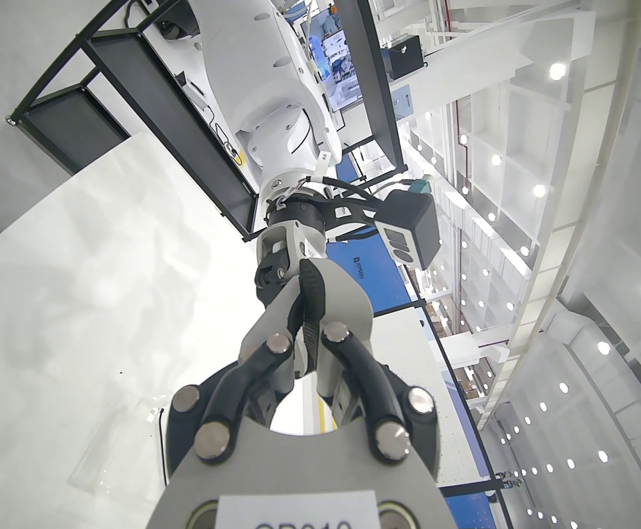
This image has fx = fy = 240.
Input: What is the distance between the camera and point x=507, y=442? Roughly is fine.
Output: Approximately 485 cm.
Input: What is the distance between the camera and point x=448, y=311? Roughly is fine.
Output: Approximately 543 cm.
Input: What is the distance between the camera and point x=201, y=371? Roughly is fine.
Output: Approximately 35 cm.
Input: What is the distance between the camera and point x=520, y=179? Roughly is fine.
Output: Approximately 310 cm.
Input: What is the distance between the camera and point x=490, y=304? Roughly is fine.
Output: Approximately 477 cm.
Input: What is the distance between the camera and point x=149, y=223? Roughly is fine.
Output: Approximately 34 cm.
